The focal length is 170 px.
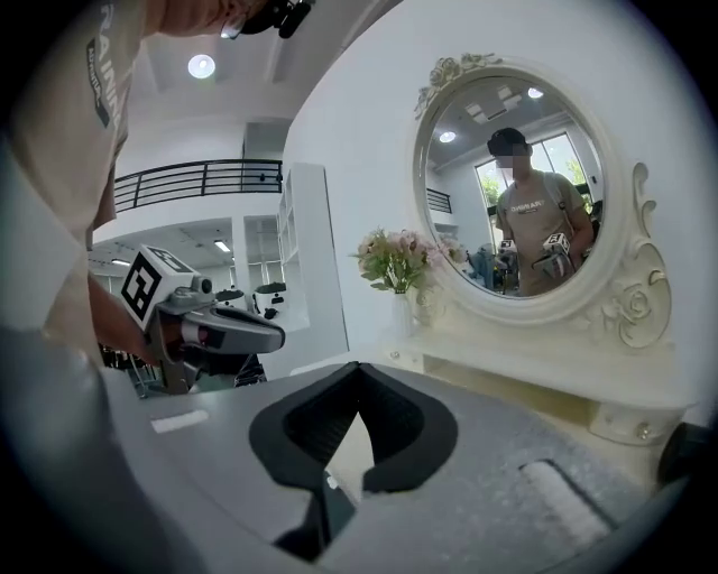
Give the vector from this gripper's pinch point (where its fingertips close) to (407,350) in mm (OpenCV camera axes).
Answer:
(141, 134, 331)

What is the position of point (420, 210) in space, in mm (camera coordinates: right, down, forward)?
(183, -216, 472)

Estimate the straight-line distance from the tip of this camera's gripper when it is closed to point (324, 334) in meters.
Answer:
1.08

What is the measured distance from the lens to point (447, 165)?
398mm

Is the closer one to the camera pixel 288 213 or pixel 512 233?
pixel 512 233

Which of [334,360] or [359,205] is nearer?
[334,360]

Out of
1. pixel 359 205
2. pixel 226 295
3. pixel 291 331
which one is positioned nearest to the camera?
pixel 359 205

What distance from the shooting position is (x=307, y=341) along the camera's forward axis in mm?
1059

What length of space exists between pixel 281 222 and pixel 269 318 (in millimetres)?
961

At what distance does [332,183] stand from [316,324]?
0.95 metres

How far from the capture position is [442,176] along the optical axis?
419 mm

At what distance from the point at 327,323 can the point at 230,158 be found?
3.89m

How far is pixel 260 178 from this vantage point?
2.71 metres

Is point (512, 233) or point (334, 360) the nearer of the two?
point (512, 233)

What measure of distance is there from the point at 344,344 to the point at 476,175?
47.02 inches

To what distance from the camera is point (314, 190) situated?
1.09 metres

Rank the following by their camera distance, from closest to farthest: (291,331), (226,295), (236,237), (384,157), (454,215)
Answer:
(454,215) < (384,157) < (291,331) < (226,295) < (236,237)

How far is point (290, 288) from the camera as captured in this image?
64.31 inches

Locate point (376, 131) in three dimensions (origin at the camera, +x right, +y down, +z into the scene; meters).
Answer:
(0.073, -0.636, 0.577)

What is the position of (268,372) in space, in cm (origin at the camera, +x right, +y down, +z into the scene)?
(-56.6, 57.0, 91.9)

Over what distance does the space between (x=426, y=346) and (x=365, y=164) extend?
0.78 m

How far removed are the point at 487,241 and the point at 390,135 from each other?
0.51 m

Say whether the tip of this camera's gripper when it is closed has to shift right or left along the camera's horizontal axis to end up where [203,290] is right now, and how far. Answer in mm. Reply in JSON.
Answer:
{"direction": "left", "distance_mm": 185}

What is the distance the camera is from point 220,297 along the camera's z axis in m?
1.80

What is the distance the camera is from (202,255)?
11.602 ft

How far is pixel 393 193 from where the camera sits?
57.6 cm

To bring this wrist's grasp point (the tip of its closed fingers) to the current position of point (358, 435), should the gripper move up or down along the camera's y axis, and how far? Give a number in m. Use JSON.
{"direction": "down", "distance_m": 0.235}
